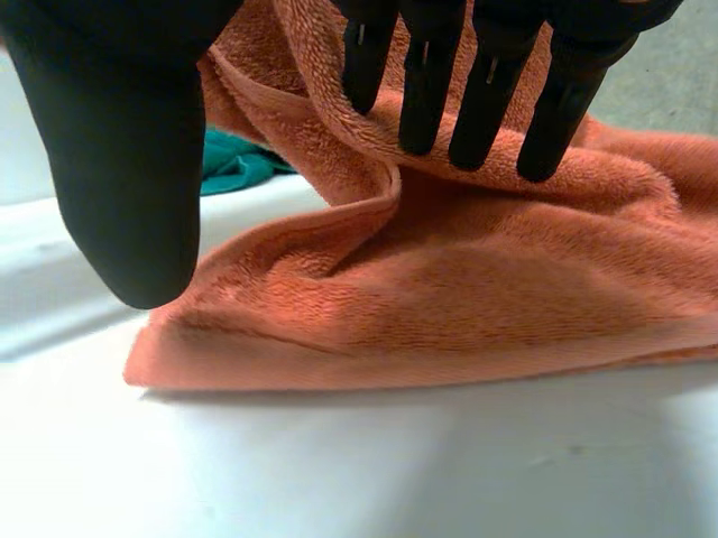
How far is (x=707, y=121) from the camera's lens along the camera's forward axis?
1.603 ft

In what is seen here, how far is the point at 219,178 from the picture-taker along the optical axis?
456mm

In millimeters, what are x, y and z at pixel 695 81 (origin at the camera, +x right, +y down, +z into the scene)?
(377, -204, 485)

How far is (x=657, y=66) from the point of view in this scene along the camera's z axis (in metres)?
0.502

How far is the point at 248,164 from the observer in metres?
0.441

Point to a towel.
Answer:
[449,291]

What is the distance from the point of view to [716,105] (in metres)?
0.481

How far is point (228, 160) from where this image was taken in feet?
1.536

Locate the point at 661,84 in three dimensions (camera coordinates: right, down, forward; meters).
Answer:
(0.354, -0.209, 0.506)

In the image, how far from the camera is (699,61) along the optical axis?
1.570ft

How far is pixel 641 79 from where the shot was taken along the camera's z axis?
515 millimetres

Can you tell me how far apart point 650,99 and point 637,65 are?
42mm
